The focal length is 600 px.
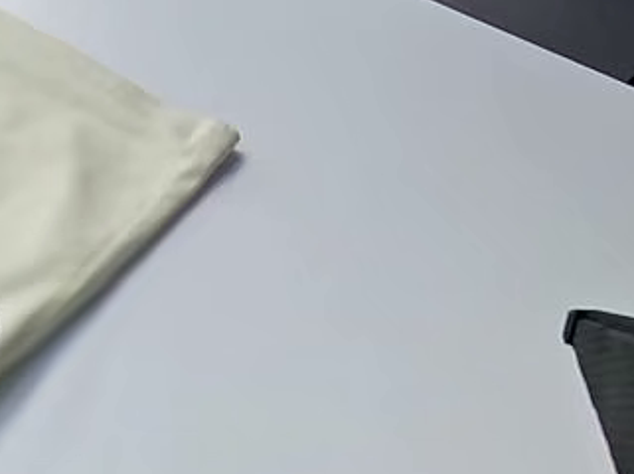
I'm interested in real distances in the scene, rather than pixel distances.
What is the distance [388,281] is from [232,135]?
0.313 ft

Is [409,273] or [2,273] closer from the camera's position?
[2,273]

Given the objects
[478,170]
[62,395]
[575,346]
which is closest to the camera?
[575,346]

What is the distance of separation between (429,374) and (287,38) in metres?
0.204

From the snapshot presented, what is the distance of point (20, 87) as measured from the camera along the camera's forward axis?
24.6 cm

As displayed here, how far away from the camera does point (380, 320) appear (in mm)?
237

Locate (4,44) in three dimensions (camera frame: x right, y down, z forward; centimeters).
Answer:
(-13.5, -8.3, 26.0)

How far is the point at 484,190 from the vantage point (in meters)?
0.318

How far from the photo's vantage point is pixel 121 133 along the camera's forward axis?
0.822ft

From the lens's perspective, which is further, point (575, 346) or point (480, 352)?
point (480, 352)

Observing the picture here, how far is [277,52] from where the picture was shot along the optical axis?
32.7cm

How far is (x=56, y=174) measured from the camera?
226 millimetres

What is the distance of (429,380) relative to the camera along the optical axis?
227 mm

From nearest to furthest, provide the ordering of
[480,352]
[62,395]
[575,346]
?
[575,346] → [62,395] → [480,352]

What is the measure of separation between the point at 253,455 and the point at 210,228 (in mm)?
92

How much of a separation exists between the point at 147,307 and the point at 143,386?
1.17 inches

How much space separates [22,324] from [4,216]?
0.045 m

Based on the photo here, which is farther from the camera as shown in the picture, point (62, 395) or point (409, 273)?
point (409, 273)

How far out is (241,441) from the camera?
0.609ft

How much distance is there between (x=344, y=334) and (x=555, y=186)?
18.1cm

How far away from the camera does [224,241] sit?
23.4 cm

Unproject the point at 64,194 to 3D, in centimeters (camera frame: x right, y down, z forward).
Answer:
(-9.4, -1.6, 22.1)

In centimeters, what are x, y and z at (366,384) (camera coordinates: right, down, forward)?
(1.8, 5.4, 21.6)
